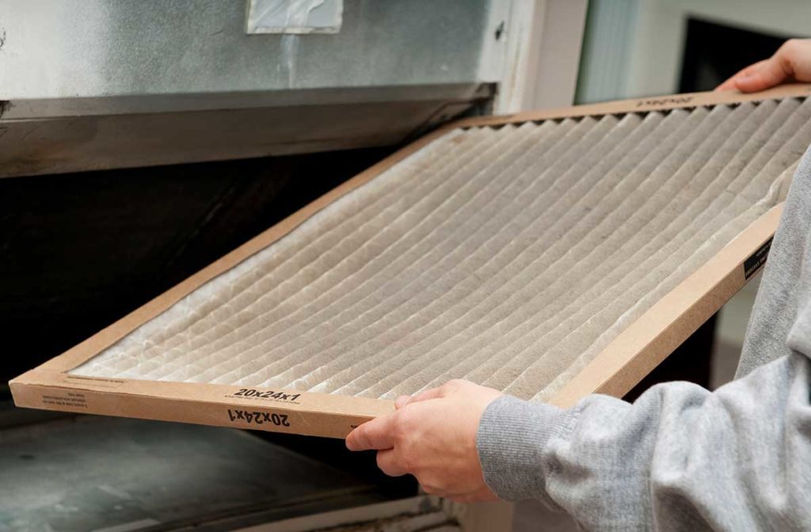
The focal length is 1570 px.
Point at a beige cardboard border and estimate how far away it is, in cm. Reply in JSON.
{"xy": [350, 408], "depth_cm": 125.3}
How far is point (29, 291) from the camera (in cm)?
169.8
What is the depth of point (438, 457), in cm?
118.6
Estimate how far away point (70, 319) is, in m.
1.770
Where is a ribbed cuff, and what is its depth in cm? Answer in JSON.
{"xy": [517, 446], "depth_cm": 113.5}
